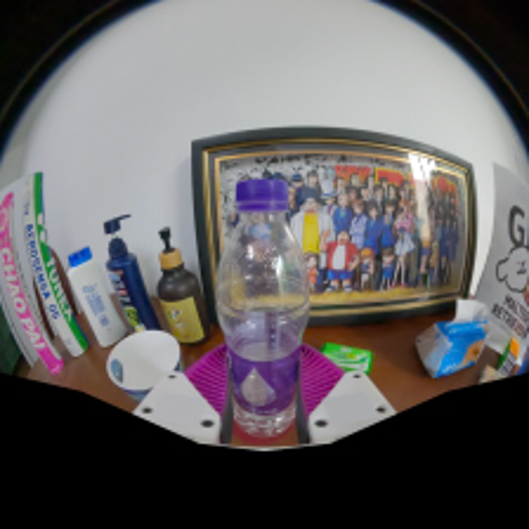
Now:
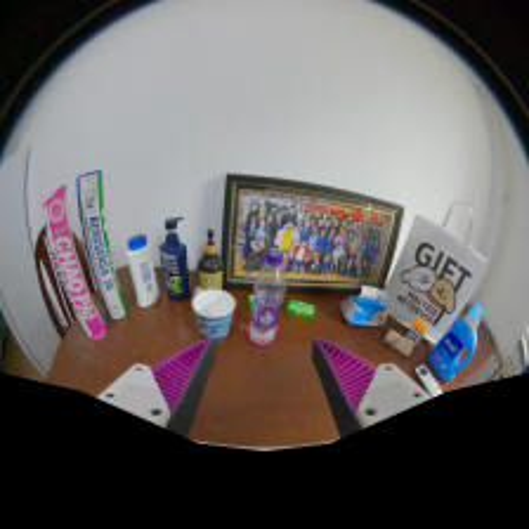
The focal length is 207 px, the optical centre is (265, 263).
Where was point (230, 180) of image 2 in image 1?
[198, 148]
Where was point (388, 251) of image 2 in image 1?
[469, 236]
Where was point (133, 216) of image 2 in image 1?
hidden
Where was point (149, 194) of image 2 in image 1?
[119, 200]
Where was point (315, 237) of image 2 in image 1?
[361, 222]
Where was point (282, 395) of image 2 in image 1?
out of view
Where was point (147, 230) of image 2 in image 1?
hidden
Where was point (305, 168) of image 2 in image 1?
[321, 118]
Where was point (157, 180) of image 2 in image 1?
[124, 181]
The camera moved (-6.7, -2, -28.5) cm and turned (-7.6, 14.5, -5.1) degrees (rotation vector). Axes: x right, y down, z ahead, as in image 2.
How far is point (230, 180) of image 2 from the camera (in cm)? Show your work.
Same point in image 1: (198, 148)
Lens distortion: too large to triangulate
Depth ≈ 51.6 cm
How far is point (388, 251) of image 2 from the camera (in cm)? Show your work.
Same point in image 1: (469, 236)
Lens distortion: too large to triangulate
Depth ≈ 65.1 cm
